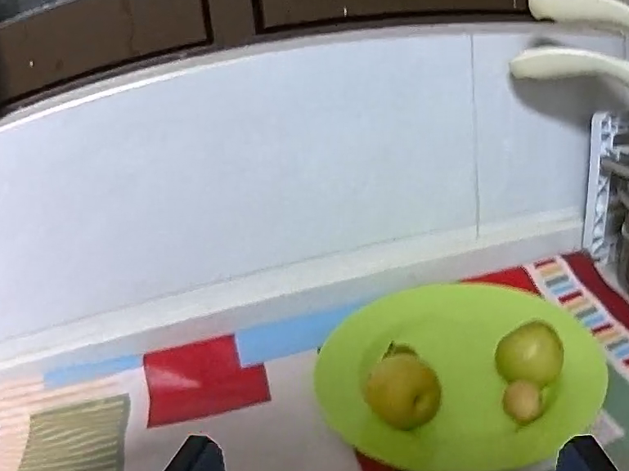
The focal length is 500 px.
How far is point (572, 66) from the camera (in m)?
0.38
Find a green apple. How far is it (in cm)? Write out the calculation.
Location: (530, 356)
Edge pixels: (495, 353), (563, 353)
Apparent size = 563 - 495 = 68 px
True size ≈ 4.9 cm
Depth = focal length × true size / apparent size = 500 × 4.9 / 68 = 36.0 cm
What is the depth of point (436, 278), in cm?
48.2
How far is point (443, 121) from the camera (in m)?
0.43
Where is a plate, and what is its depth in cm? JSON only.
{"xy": [453, 325], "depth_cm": 43.3}
